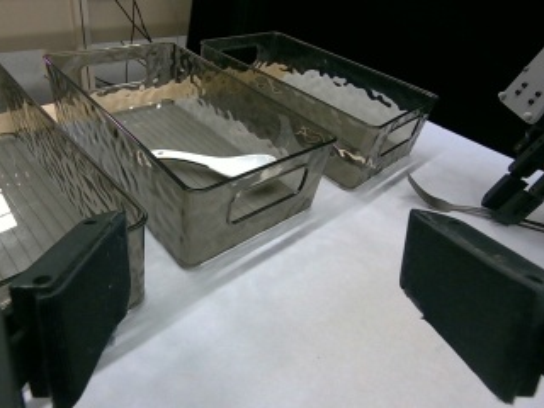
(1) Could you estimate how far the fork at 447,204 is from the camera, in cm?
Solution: 40.6cm, roughly.
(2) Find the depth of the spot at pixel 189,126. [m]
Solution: About 0.442m from the camera.
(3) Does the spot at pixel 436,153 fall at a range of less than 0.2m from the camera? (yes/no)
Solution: no
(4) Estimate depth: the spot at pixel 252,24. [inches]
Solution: I'd say 44.3in.
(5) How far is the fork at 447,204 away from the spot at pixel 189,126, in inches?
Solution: The distance is about 11.9in.
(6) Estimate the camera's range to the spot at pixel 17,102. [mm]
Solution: Approximately 309mm.
